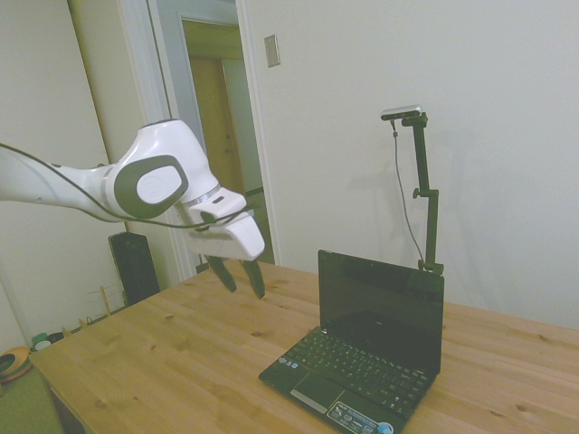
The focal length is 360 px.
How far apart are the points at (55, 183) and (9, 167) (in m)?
0.08
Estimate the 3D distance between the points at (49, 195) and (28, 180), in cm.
3.4
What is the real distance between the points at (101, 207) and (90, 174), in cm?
6.1
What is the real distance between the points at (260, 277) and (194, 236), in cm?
14.8
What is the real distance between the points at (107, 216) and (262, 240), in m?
0.25
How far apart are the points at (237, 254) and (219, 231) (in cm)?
5.2
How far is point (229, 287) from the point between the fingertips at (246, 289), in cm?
4.2
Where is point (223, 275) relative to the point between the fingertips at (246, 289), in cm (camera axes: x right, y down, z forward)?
-4.6, -2.7, 1.0
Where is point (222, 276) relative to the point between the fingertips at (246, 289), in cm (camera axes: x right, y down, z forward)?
-5.0, -2.5, 1.1
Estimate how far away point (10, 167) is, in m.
0.46
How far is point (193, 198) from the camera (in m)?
0.59
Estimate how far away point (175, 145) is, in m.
0.56
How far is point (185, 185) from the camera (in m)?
0.55
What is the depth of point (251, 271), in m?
0.65
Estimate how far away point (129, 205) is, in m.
0.51
